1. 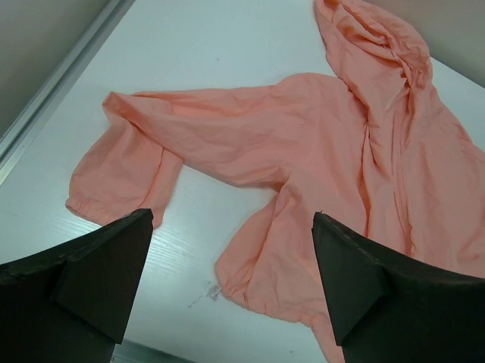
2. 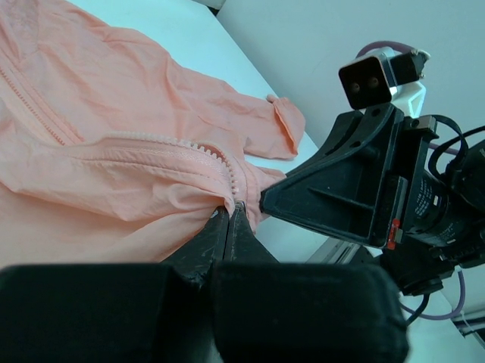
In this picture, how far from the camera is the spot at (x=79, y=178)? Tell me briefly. 162 millimetres or so.
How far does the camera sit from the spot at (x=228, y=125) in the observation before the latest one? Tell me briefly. Depth: 400 millimetres.
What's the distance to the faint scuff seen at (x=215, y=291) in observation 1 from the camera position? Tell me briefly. Maybe 373 millimetres.
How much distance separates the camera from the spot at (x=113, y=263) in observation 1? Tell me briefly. 108 millimetres from the camera.
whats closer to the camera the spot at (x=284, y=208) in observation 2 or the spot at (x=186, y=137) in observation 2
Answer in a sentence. The spot at (x=284, y=208) in observation 2 is nearer.
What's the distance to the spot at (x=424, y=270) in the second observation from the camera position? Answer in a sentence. It's roughly 395 millimetres from the lens.
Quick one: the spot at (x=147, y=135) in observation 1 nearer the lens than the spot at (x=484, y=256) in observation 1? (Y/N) Y.
